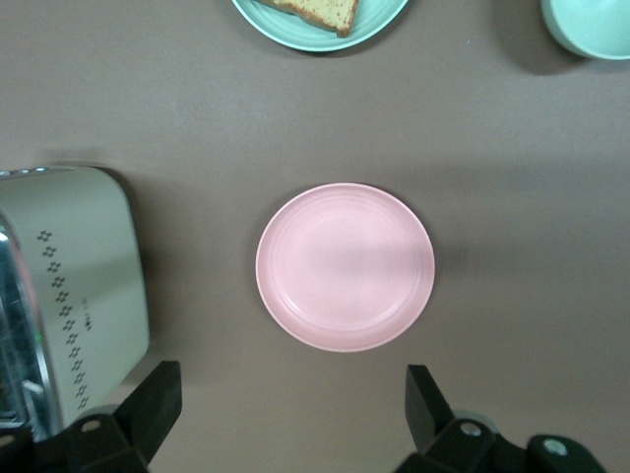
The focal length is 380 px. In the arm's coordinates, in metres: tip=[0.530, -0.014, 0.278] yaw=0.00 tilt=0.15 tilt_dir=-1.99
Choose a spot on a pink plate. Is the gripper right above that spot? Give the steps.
Pink plate: at (346, 263)
Spot straight below the gripper: (324, 238)
Gap right in the picture ≈ 0.026 m
Gap up in the picture ≈ -0.031 m
Picture right, in the arm's axes = (cos(yaw), sin(yaw)) = (cos(0.00), sin(0.00)) = (1.000, 0.000)
Picture up, in the arm's axes = (-sin(yaw), cos(yaw)) = (0.000, 1.000)
Move = gap right · picture right + gap up · picture up = 0.026 · (1.000, 0.000) + (-0.031) · (0.000, 1.000) = (0.026, -0.031) m
New position = tip + move = (0.530, -0.014) + (0.026, -0.031) = (0.556, -0.045) m
Distance to move = √(0.026² + (-0.031)²) = 0.040 m
Lined up (within 0.02 m)? 0.040 ≥ 0.02, so no
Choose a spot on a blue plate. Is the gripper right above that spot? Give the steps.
Blue plate: at (285, 29)
Spot straight below the gripper: (324, 238)
Gap right in the picture ≈ -0.032 m
Gap up in the picture ≈ 0.217 m
Picture right, in the arm's axes = (cos(yaw), sin(yaw)) = (cos(0.00), sin(0.00)) = (1.000, 0.000)
Picture up, in the arm's axes = (-sin(yaw), cos(yaw)) = (0.000, 1.000)
Move = gap right · picture right + gap up · picture up = -0.032 · (1.000, 0.000) + 0.217 · (0.000, 1.000) = (-0.032, 0.217) m
New position = tip + move = (0.530, -0.014) + (-0.032, 0.217) = (0.498, 0.203) m
Distance to move = √((-0.032)² + 0.217²) = 0.219 m
Lined up (within 0.02 m)? 0.219 ≥ 0.02, so no
